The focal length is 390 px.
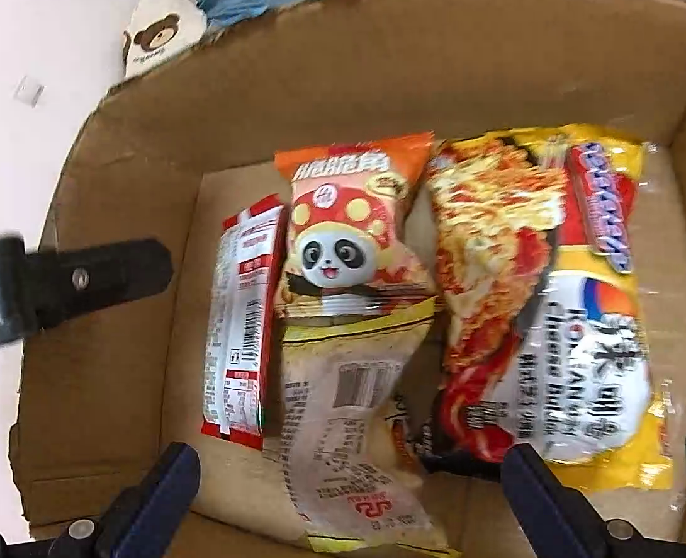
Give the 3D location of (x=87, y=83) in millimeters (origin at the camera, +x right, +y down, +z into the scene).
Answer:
(-788, -647, 918)

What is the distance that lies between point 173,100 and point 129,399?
6.91 inches

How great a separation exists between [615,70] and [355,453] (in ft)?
0.654

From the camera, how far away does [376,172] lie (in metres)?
0.171

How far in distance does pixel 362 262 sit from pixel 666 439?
0.154m

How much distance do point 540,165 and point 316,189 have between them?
0.099 meters

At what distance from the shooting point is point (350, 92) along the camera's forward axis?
0.176m

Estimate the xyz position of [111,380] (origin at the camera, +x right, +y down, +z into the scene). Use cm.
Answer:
(-13.7, 5.5, 19.5)

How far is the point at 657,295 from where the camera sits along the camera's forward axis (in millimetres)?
139

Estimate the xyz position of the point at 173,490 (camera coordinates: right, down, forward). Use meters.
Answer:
(-0.044, 0.053, 0.083)

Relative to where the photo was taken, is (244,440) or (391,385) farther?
(244,440)

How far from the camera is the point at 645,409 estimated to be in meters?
0.110

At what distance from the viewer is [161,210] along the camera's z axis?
23.4 cm

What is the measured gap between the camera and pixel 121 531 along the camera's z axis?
0.059 meters

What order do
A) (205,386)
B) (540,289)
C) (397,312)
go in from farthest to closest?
1. (205,386)
2. (397,312)
3. (540,289)

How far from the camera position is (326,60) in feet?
0.516

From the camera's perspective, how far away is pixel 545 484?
0.250 ft

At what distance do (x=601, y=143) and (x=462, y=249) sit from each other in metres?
0.086

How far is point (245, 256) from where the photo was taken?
0.213 metres

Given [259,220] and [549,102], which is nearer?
[549,102]

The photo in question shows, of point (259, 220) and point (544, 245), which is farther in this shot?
point (259, 220)

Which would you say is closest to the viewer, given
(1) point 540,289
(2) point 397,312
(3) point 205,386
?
(1) point 540,289

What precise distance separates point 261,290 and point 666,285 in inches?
7.96
